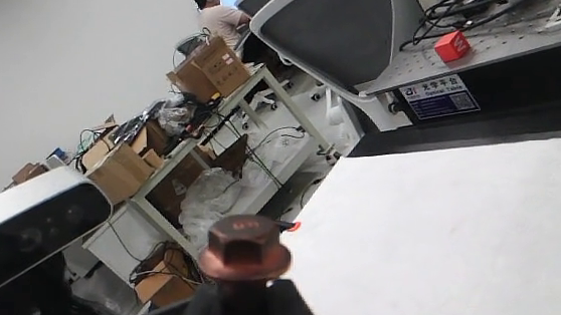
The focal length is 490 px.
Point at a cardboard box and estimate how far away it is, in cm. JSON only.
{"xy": [122, 172], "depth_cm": 251.1}
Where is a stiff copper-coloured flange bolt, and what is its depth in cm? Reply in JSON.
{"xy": [244, 255], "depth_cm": 10.1}
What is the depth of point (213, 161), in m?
2.926
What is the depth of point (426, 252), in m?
0.556
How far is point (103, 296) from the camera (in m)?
3.258
